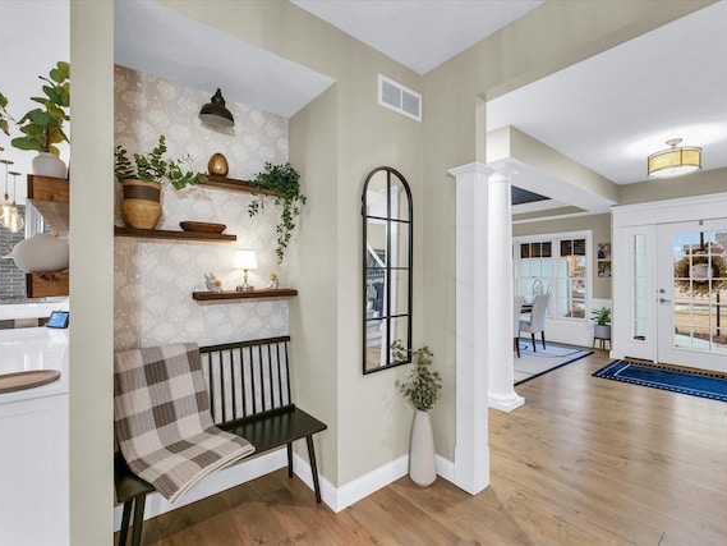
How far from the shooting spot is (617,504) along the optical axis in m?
2.05

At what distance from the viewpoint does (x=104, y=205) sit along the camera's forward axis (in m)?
1.47

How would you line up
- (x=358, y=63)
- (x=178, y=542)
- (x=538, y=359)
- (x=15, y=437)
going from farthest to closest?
1. (x=538, y=359)
2. (x=358, y=63)
3. (x=178, y=542)
4. (x=15, y=437)

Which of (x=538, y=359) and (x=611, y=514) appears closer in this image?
(x=611, y=514)

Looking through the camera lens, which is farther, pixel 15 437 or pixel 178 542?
pixel 178 542

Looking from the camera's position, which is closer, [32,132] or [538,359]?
[32,132]

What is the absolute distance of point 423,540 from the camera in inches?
70.5

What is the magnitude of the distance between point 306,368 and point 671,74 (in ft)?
10.8

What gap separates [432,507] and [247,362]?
1.40m

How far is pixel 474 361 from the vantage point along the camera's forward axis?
218 centimetres

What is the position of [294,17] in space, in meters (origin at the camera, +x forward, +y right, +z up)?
(1.92, -0.36, 1.36)

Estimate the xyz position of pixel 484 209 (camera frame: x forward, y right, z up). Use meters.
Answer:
(2.22, 0.76, 0.40)

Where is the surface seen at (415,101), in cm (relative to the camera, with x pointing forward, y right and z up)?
(244, 36, 117)

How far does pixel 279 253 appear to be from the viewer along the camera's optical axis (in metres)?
2.46

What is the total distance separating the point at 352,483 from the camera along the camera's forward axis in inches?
82.7

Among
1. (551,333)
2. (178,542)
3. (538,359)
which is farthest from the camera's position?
(551,333)

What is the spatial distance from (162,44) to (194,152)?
1.84ft

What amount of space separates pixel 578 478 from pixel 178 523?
241 centimetres

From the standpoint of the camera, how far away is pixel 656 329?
507 centimetres

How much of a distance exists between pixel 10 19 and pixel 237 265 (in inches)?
57.4

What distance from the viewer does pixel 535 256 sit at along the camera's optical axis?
7.18 metres

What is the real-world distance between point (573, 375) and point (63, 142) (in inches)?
212

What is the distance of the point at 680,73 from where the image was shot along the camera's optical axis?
2514 mm
